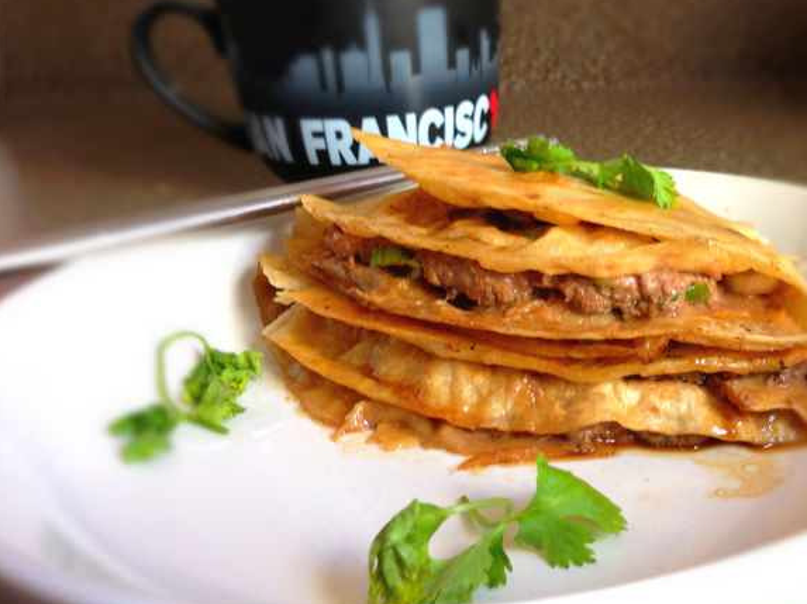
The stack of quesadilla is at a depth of 276 mm.
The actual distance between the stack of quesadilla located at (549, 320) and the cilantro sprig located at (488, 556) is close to 57 mm.
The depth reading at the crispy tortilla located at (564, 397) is 285 mm.
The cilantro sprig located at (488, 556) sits 243 mm from the camera.
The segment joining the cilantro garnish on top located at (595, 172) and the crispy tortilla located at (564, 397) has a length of 62 mm.
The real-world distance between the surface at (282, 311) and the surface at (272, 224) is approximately 18 mm.
